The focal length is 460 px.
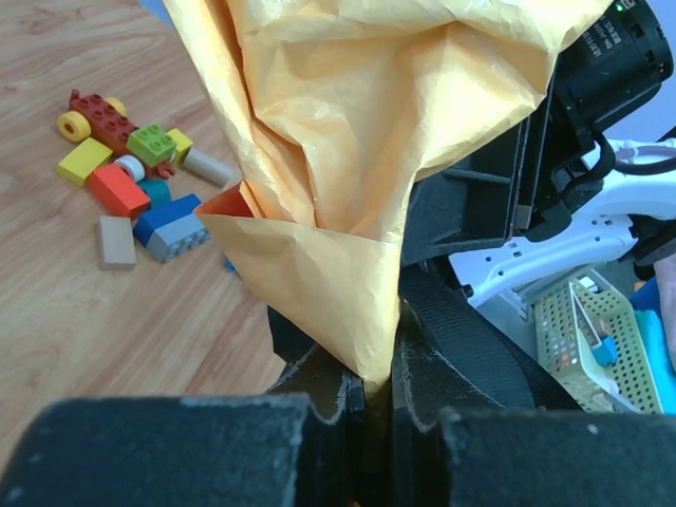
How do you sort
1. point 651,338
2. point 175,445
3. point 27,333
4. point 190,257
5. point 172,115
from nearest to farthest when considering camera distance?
point 175,445
point 27,333
point 190,257
point 172,115
point 651,338

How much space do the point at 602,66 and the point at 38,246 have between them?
1.411ft

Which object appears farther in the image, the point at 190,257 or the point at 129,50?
the point at 129,50

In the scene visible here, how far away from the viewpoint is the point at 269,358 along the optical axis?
1.505 ft

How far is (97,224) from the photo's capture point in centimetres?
44.0

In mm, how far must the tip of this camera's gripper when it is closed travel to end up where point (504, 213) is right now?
57

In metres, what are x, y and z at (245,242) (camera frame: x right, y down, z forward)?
(-0.019, -0.002, 0.098)

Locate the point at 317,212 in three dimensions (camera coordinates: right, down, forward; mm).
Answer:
(-4, -8, 95)

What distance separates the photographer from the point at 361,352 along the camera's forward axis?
0.290 ft

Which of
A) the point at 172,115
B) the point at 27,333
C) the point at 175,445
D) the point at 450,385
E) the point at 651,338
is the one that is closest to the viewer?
the point at 175,445

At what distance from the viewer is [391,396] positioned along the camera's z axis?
88mm

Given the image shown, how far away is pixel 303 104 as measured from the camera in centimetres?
9.6

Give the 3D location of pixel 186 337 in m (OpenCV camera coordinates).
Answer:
(-0.136, 0.076, 0.426)

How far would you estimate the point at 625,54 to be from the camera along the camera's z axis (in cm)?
20.4

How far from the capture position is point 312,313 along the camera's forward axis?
0.092 metres

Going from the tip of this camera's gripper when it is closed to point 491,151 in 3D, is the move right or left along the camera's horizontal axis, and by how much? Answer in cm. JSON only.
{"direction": "right", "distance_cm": 4.0}

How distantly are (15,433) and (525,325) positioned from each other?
68.4 centimetres

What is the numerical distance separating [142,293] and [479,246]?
0.352m

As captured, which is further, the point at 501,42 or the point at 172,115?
the point at 172,115

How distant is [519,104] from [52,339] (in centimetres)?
38.7

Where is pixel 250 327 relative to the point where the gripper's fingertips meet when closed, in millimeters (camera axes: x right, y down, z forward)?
(-99, 56, 318)

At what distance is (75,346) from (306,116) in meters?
0.355

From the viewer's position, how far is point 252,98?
0.095 metres

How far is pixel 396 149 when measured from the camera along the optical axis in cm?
9.0

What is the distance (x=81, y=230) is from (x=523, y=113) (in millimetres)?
429

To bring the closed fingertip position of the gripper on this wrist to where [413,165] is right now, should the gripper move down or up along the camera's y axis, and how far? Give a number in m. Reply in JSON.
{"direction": "up", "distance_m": 0.036}

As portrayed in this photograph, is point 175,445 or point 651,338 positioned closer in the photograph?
point 175,445
